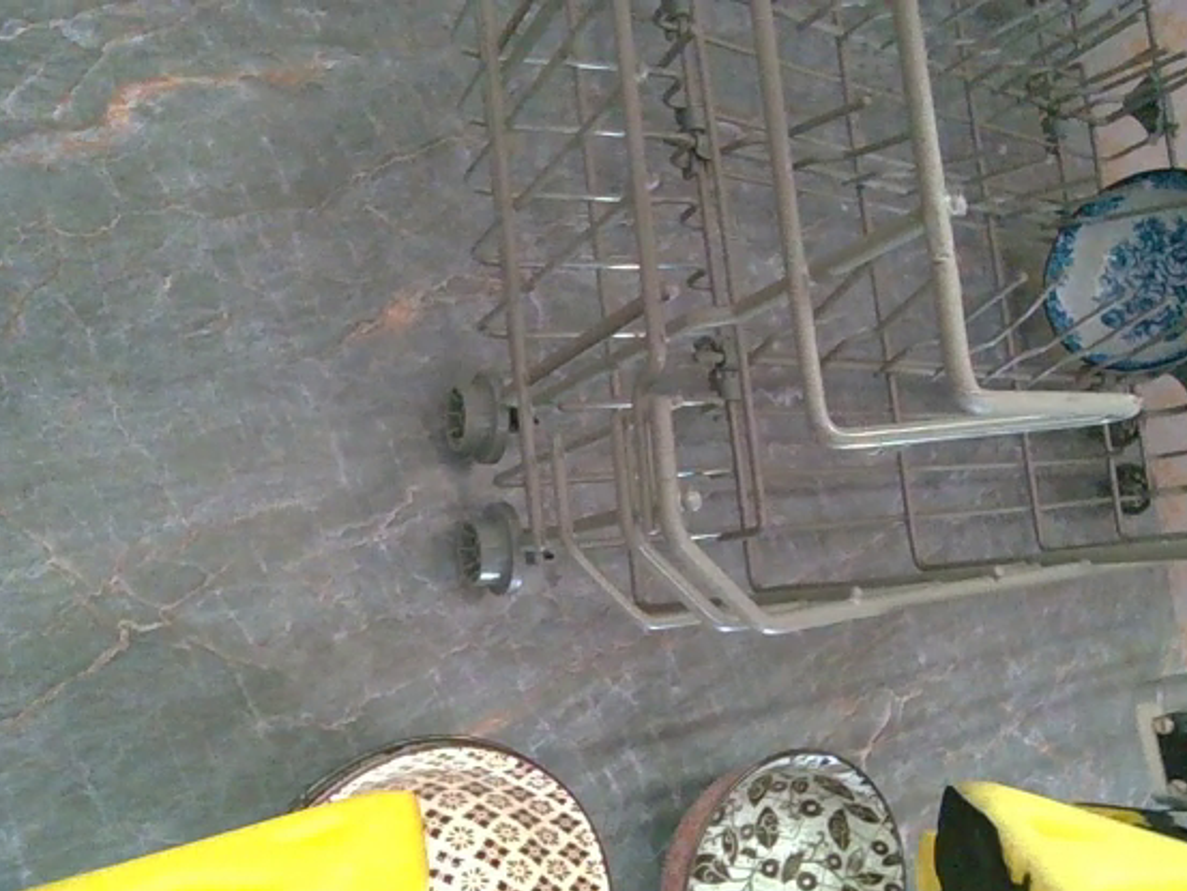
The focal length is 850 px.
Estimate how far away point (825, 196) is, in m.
0.48
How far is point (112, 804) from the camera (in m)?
0.27
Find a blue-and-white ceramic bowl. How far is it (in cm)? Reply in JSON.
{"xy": [1153, 263], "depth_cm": 51.3}
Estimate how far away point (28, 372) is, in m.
0.27
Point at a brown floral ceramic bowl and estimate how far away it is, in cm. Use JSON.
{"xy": [786, 879], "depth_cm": 38.5}
